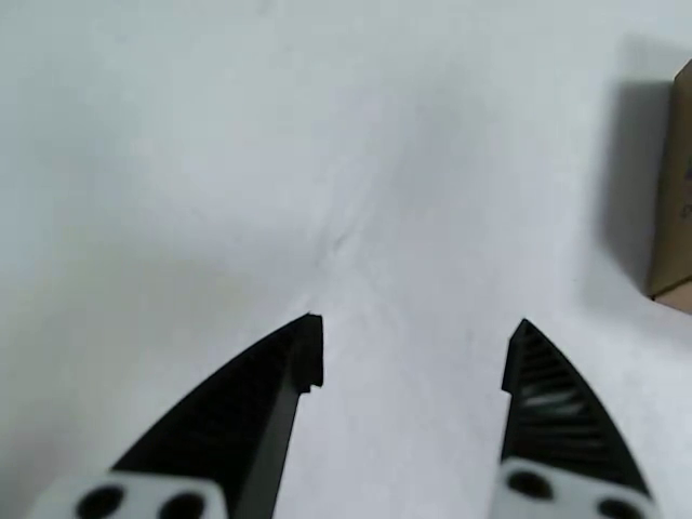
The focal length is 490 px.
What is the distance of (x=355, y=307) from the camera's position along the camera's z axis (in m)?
0.216

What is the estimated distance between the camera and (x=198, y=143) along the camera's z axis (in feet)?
0.774

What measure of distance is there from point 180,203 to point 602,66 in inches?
9.63

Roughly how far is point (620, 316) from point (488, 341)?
2.59 inches

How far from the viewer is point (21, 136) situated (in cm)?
22.7

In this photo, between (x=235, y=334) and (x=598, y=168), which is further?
(x=598, y=168)

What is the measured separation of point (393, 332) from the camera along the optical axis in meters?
0.214

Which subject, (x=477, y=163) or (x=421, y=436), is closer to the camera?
(x=421, y=436)

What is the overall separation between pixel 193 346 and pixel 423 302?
0.332 feet

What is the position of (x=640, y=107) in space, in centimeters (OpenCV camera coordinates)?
(16.8, -8.2, 27.3)

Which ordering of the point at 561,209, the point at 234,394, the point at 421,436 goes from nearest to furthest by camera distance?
the point at 234,394 → the point at 421,436 → the point at 561,209

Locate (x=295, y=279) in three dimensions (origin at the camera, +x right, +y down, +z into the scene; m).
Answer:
(-0.019, 0.011, 0.218)

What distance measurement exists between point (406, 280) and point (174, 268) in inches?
4.05

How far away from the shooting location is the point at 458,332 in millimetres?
217

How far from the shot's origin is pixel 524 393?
0.323ft

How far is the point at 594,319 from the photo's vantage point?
0.744 ft

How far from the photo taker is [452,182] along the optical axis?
0.799ft

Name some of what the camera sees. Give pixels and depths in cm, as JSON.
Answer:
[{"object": "box", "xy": [676, 195], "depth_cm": 23.4}]
